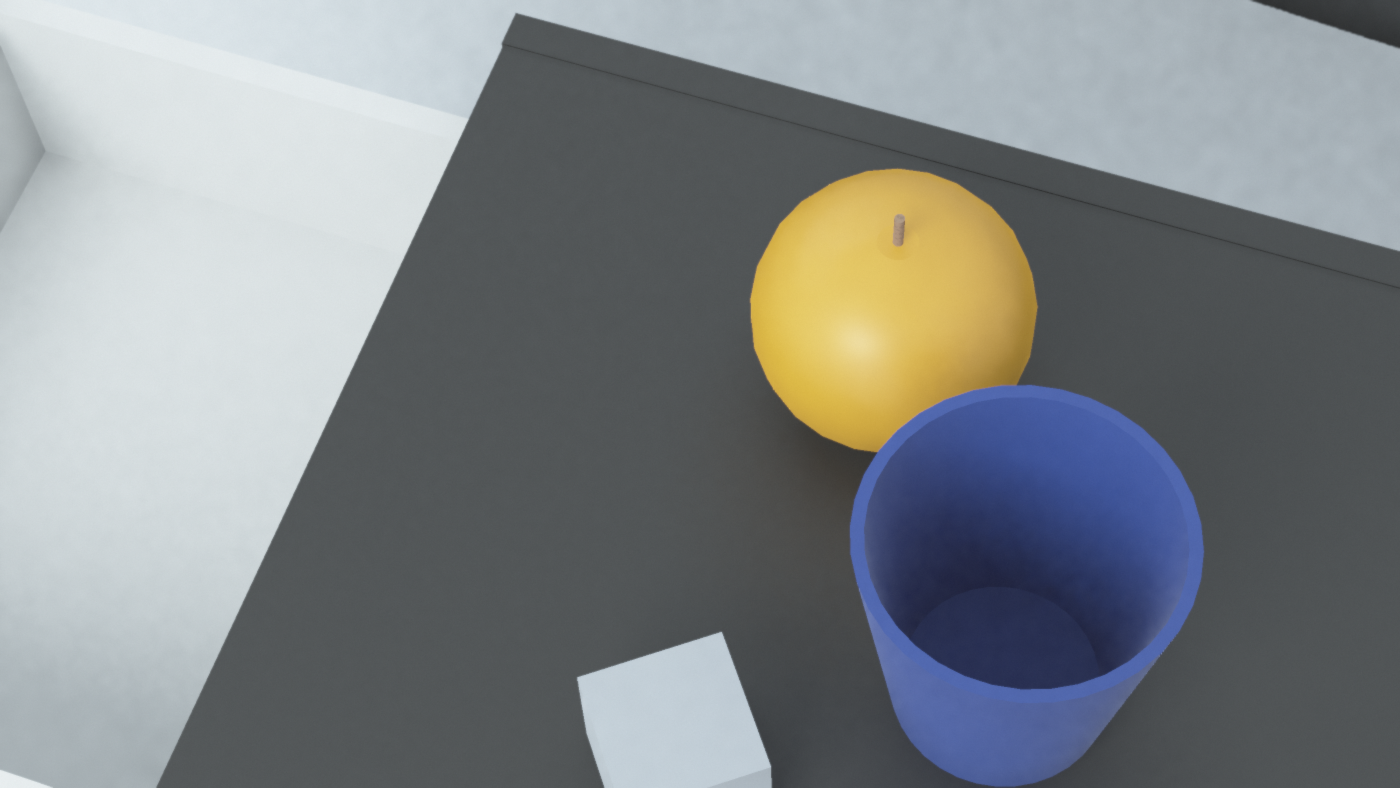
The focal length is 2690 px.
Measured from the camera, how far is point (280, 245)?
82.5 cm

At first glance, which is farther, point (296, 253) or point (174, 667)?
point (296, 253)

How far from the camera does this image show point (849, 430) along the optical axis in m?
0.635

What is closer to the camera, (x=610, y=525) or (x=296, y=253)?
(x=610, y=525)

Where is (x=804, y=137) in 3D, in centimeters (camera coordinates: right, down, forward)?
(2.8, -6.8, 71.4)

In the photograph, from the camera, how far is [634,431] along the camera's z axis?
0.673 meters

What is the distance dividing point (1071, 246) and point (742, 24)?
0.467m

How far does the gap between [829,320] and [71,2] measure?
63.1cm

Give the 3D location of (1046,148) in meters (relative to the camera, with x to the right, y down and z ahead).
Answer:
(0.143, -0.101, 1.106)

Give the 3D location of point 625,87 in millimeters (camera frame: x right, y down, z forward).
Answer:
(-20, -82, 723)

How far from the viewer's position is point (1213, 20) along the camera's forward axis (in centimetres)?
113.5

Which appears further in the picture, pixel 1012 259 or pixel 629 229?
pixel 629 229

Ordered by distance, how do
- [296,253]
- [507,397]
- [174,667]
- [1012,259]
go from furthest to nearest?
[296,253], [174,667], [507,397], [1012,259]

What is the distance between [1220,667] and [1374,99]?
0.534m

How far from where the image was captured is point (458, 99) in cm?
112.6

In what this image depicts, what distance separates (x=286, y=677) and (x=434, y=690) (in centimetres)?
3.6

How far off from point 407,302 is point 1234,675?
0.228 m

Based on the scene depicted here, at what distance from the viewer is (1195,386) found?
0.675 m

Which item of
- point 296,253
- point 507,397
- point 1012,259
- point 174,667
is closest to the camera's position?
point 1012,259

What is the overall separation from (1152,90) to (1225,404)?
1.537ft

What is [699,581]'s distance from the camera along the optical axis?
65.3 centimetres

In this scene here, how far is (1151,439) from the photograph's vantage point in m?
0.580

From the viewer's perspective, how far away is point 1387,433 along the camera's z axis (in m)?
0.667
